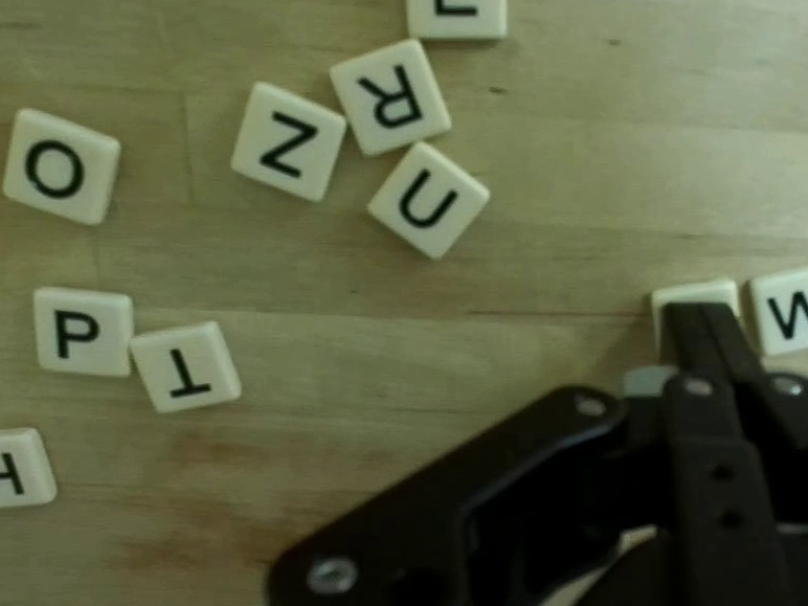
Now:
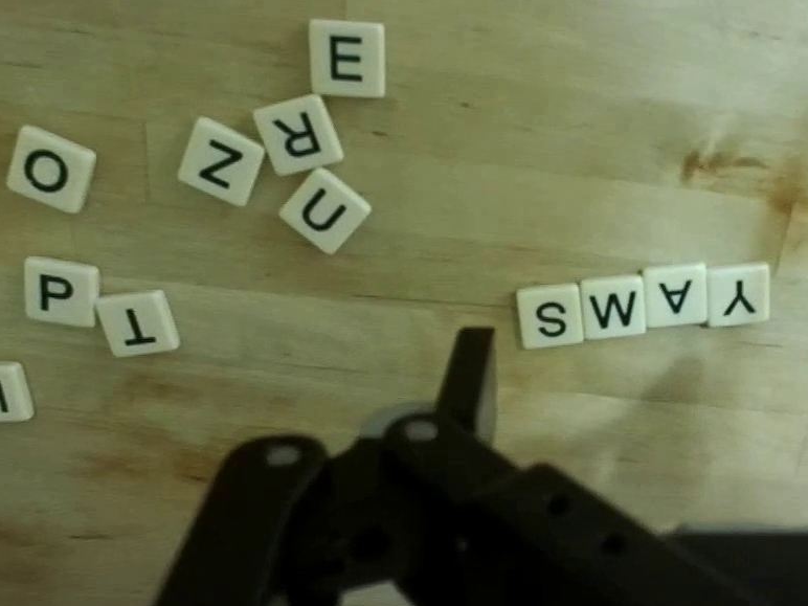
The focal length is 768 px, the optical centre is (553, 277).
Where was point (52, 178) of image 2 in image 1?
[64, 179]
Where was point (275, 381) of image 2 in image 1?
[366, 431]
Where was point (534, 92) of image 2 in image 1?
[706, 19]
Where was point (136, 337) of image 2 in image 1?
[185, 386]
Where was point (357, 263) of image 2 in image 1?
[471, 268]
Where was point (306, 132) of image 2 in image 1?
[402, 93]
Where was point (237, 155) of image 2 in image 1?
[309, 131]
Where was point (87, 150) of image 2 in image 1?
[108, 137]
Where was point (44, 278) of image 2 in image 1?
[60, 316]
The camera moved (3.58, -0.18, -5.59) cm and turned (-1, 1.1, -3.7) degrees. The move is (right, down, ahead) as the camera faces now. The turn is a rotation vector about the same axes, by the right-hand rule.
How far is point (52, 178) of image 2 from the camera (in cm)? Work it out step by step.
Match in image 1: (64, 179)
Lens distortion: small
With the camera's turn undone = (64, 179) rotated by (1, -1.1, 3.7) degrees = (50, 132)
Shift in y = 132 - 178 = -46 px
Pixels from centre = 132 - 277 = -145 px
Depth = (focal length · move down - pixels from centre · move ahead) / shift = (768 · (-0.18) - (-145) · (-5.59)) / (-46) = (-138.24 - 810.55) / (-46) = -948.79 / (-46) = 20.6 cm
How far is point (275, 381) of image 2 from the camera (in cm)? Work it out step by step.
Match in image 1: (366, 431)
Lens distortion: small
With the camera's turn undone = (366, 431) rotated by (1, -1.1, 3.7) degrees = (342, 405)
Shift in x = 342 - 275 = 67 px
Pixels from centre = 342 - 553 = -211 px
Depth = (focal length · move right - pixels from centre · move ahead) / shift = (768 · 3.58 - (-211) · (-5.59)) / 67 = (2749.44 - 1179.49) / 67 = 1569.95 / 67 = 23.4 cm
